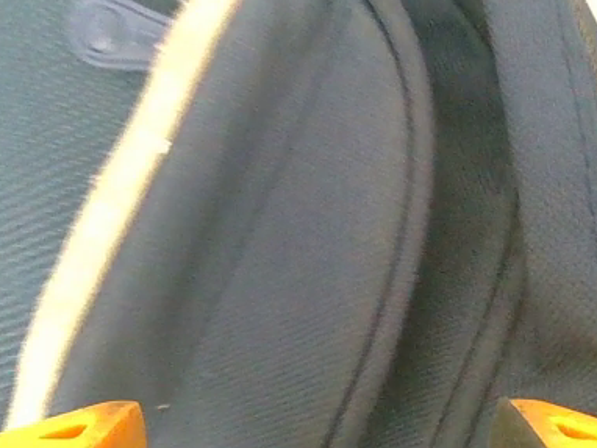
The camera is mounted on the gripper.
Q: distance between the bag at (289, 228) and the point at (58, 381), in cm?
~5.0 centimetres

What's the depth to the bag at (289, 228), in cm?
~12.0 centimetres

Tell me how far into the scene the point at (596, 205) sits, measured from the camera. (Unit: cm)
~10.1 centimetres

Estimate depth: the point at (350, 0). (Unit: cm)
~11.9 centimetres

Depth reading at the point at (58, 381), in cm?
~11.1 centimetres

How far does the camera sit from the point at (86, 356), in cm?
~11.1 centimetres

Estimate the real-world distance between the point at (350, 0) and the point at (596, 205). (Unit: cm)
~5.9 centimetres

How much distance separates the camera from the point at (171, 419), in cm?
~11.8 centimetres

